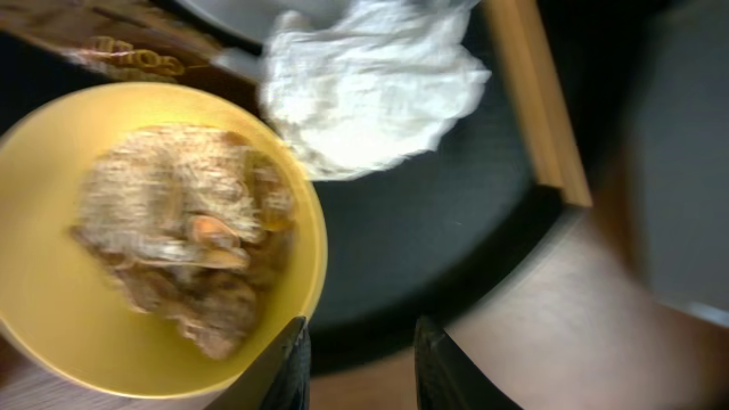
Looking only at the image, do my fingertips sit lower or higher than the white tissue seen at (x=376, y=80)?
lower
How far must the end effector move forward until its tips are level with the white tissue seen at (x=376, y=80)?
5.6 centimeters
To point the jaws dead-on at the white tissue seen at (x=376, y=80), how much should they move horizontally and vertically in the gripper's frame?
0.4 centimeters right and 5.6 centimeters up
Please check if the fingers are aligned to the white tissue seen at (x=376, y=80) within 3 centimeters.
no
